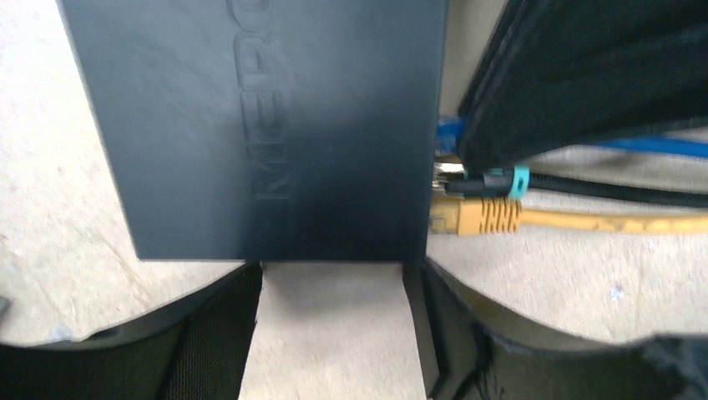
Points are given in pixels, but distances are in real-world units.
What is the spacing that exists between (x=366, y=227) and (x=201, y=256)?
58 mm

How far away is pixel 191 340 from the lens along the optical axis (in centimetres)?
8.0

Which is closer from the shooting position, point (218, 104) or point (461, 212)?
point (218, 104)

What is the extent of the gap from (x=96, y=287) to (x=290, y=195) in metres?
0.11

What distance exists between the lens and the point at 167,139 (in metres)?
0.10

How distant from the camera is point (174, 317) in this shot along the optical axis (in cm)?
8.3

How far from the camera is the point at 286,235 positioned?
0.383 ft

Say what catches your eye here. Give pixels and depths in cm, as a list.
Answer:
- switch (250, 125): 10.3 cm

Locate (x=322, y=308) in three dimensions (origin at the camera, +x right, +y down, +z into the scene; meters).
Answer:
(-0.017, 0.047, 0.160)

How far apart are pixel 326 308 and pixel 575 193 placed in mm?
111

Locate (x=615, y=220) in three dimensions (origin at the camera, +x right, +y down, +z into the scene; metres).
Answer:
(0.091, 0.006, 0.125)

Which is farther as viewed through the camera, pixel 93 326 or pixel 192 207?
pixel 93 326

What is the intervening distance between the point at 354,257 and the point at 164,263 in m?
0.09

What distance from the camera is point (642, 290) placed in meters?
0.15

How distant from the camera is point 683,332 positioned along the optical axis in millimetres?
162

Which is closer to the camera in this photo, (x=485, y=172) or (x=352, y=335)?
(x=485, y=172)

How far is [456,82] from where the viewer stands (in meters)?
0.13

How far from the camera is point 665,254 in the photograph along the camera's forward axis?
149 mm
